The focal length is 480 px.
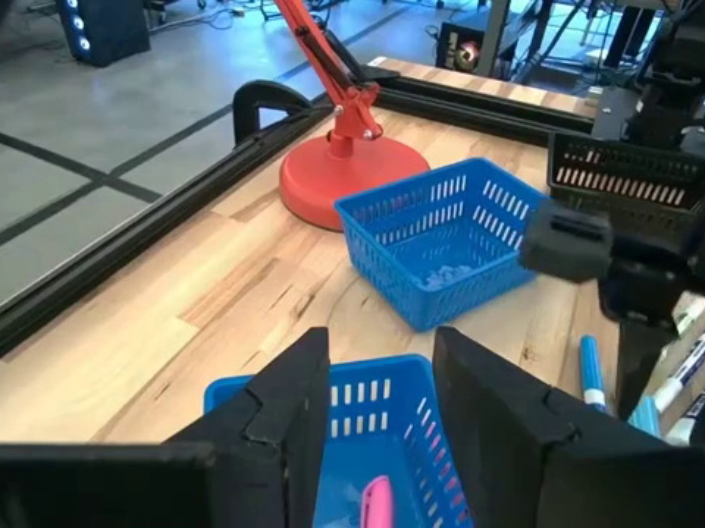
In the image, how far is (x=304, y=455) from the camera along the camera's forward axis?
0.235ft

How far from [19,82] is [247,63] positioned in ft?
4.38

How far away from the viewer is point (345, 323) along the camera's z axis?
33.7 centimetres

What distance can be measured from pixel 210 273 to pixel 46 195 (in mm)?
1908

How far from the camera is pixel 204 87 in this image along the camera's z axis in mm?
2760

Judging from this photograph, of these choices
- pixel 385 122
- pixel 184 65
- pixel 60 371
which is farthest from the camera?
pixel 184 65

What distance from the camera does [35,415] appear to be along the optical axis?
0.27 meters

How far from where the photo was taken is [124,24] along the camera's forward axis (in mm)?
2974

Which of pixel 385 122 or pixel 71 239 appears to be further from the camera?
pixel 71 239

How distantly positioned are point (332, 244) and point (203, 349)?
143 millimetres

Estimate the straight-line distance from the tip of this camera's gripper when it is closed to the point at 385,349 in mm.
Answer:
214

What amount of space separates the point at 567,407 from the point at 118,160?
7.723 ft

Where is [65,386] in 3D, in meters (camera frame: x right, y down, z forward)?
(-0.176, 0.075, 0.284)

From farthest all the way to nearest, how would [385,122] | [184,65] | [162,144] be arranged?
[184,65], [162,144], [385,122]

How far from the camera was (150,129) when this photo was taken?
233.5 centimetres

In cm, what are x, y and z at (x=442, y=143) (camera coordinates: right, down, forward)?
(10.4, -14.0, 55.3)

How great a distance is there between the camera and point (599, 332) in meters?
0.34

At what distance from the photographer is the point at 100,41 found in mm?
2874

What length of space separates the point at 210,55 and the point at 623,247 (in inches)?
136.48

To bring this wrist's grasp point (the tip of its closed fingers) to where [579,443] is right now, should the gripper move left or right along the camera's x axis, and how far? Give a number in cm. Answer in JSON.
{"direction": "right", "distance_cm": 2.1}

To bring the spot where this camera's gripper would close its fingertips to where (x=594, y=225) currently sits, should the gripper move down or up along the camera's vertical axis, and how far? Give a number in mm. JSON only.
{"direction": "up", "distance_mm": 37}

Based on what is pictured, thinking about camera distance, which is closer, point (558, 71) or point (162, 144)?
point (162, 144)

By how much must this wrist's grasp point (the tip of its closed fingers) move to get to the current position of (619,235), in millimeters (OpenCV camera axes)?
(109, -33, 99)

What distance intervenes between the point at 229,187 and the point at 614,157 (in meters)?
0.37

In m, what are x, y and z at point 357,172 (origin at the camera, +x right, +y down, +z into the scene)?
(0.004, -0.085, 0.446)

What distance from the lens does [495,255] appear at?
1.304ft
